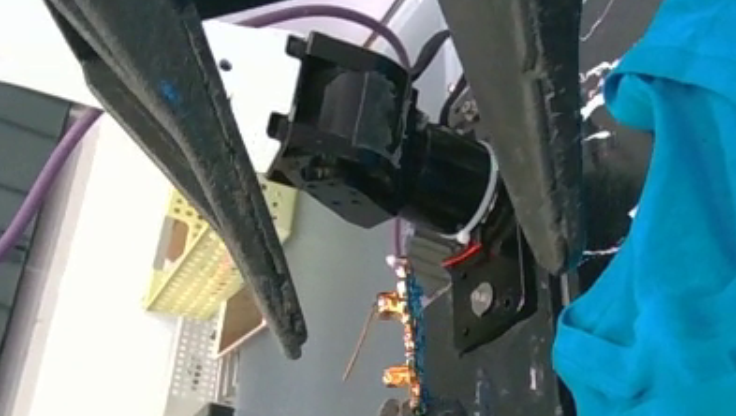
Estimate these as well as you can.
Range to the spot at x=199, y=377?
0.986 m
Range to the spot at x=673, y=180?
0.333 m
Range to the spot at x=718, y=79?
0.355 m
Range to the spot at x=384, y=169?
0.442 m
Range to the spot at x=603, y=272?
0.389 m
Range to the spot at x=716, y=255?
0.319 m
